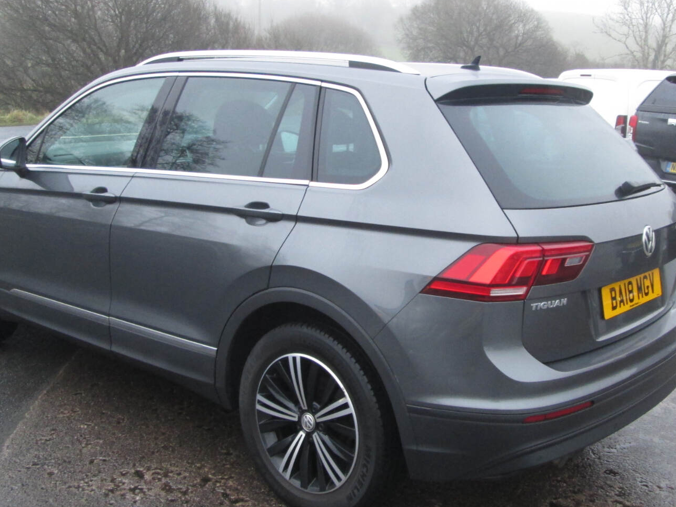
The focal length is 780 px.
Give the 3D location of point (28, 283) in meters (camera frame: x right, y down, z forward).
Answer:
(-1.62, 0.16, 4.16)

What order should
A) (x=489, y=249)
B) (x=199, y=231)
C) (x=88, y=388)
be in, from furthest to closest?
(x=88, y=388) → (x=199, y=231) → (x=489, y=249)

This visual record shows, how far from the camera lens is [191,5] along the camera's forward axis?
40049 mm

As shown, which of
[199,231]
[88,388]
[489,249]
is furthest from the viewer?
[88,388]

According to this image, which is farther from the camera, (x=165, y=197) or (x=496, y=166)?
(x=165, y=197)

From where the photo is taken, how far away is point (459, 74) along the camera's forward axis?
2989 mm

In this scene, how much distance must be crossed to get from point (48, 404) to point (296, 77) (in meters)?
2.18

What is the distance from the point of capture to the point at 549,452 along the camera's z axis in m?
2.56

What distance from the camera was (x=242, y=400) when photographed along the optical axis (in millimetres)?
3165

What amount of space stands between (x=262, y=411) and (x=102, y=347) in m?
1.09

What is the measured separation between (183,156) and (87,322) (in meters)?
1.00

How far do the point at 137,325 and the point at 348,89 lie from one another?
1.46 meters

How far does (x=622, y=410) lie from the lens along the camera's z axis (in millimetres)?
2748

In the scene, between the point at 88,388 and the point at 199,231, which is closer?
the point at 199,231

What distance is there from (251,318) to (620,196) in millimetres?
1505

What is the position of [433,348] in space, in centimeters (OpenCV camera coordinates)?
(31, 31, 251)

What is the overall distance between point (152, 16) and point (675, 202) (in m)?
38.7

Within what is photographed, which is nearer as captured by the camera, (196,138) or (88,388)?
(196,138)

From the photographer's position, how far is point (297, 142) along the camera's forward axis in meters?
3.04

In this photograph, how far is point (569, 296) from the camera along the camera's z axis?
2.57 meters

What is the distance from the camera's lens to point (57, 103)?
36.8 meters

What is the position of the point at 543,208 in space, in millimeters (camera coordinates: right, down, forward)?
(694, -151, 2585)

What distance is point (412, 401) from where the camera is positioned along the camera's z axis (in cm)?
257
